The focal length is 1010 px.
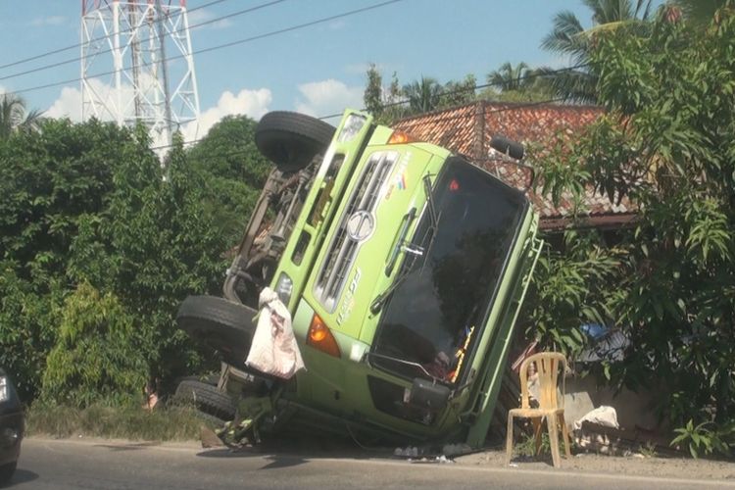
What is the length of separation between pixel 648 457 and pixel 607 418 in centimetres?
53

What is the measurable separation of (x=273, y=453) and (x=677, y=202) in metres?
4.58

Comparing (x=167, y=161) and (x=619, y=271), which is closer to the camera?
(x=619, y=271)

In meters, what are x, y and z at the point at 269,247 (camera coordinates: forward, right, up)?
(9.18, -0.89, -0.02)

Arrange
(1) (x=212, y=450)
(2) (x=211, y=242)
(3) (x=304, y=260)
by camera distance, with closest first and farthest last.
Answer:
1. (3) (x=304, y=260)
2. (1) (x=212, y=450)
3. (2) (x=211, y=242)

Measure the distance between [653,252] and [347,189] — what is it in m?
3.14

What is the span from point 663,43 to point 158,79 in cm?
2179

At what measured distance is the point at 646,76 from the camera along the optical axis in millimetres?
9344

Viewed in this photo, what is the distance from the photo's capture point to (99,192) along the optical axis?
15055 millimetres

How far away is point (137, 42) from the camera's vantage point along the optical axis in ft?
91.9

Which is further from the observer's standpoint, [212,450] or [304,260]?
[212,450]

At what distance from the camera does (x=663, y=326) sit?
31.0ft

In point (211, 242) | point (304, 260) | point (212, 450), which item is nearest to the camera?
point (304, 260)

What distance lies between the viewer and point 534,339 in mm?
10023

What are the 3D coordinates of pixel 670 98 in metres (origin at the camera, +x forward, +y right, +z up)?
(9.19, 2.77, 1.34)

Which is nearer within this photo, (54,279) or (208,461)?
(208,461)

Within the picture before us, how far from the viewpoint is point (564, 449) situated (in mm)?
9094

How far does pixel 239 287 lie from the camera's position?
970 centimetres

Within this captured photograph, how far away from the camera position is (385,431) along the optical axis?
9516mm

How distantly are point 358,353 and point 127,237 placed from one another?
5355 mm

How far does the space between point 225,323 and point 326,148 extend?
6.77 feet

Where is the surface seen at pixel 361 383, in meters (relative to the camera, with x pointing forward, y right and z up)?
(8.62, -0.05, -1.19)

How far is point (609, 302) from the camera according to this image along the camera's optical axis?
382 inches
